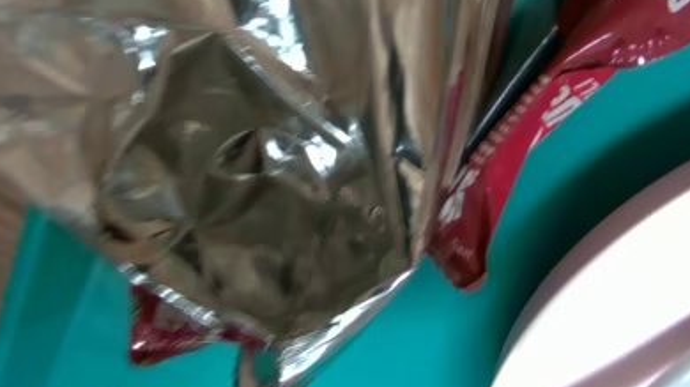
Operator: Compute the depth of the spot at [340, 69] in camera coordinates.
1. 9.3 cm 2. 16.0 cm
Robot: 1.
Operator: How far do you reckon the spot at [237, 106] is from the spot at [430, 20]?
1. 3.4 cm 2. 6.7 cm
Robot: 1.
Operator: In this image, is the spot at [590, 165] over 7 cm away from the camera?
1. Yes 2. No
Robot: 1.
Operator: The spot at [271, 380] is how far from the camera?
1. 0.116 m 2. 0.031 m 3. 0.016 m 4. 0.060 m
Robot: 1.
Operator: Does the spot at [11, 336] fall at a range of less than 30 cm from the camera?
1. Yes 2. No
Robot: 1.
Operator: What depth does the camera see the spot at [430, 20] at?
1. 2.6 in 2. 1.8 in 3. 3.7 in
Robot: 3.
